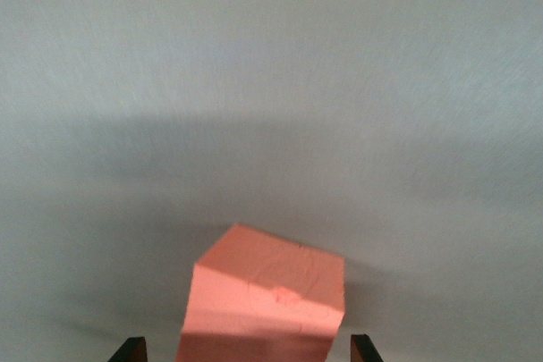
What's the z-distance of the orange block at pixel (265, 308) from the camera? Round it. About 14 centimeters.
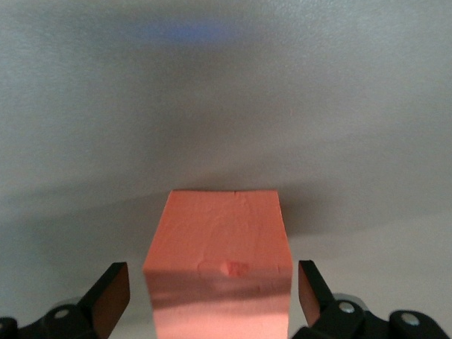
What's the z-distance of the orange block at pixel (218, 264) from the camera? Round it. About 12 centimeters.
